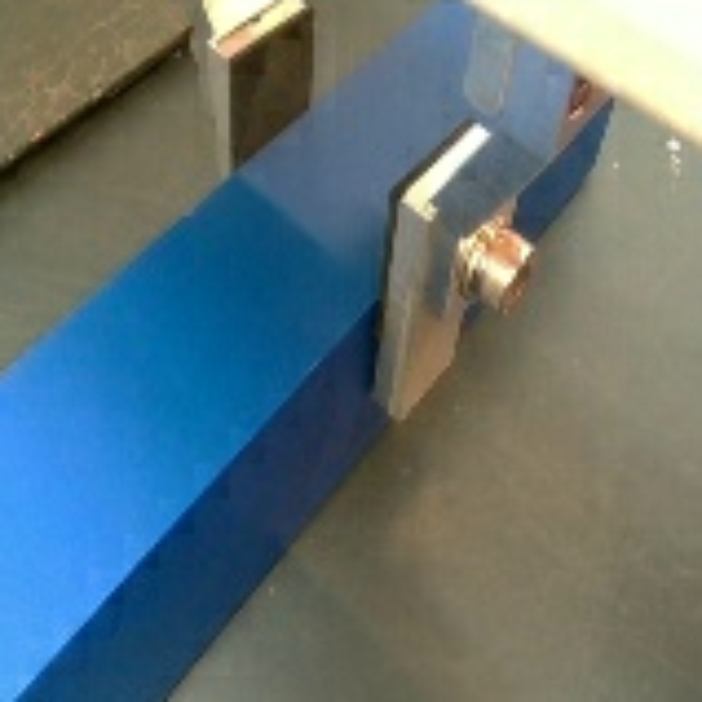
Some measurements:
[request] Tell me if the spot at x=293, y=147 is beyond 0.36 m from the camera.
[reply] No
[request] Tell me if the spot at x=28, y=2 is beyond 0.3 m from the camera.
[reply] No
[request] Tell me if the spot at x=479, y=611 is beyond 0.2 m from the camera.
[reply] No
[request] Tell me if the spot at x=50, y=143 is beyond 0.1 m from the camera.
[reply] Yes
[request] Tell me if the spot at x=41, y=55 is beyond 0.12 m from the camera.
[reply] Yes
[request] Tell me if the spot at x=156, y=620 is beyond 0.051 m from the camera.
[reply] Yes
